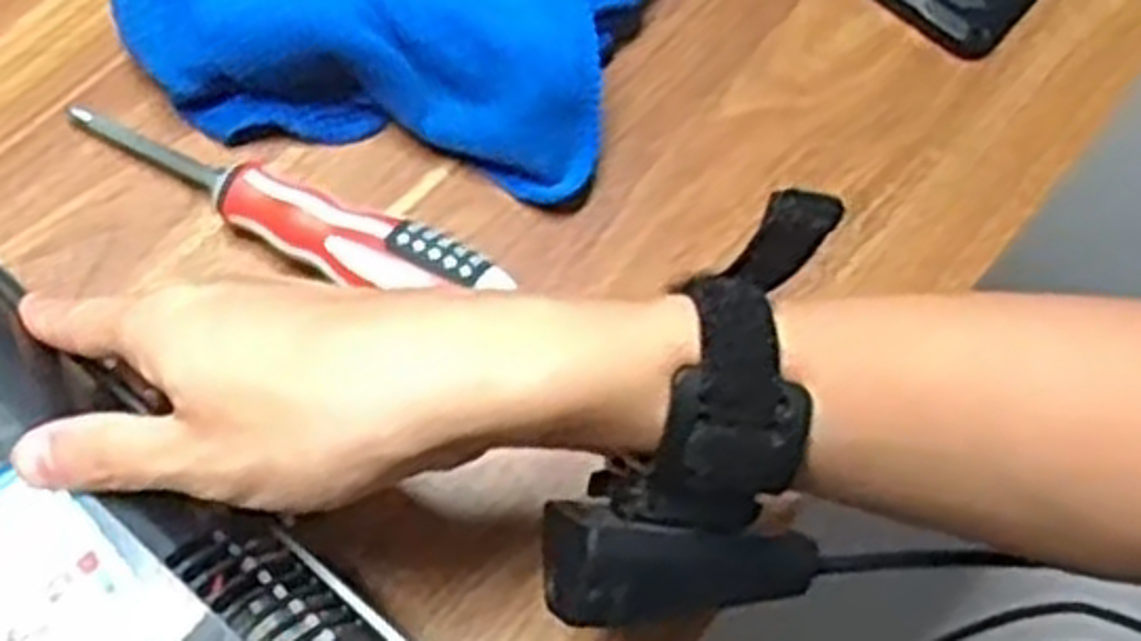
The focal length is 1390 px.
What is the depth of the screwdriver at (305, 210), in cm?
48.8
